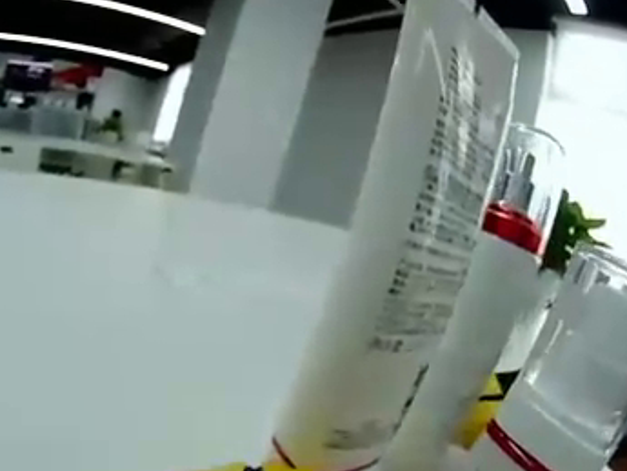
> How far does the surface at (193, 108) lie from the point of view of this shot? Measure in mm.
2743 millimetres
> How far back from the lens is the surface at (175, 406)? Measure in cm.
15.6 centimetres
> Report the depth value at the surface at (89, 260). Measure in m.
0.291 metres
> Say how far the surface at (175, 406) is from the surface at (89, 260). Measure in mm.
195 millimetres
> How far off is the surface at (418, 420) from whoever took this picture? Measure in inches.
6.4 inches
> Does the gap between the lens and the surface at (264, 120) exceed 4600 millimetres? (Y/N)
N
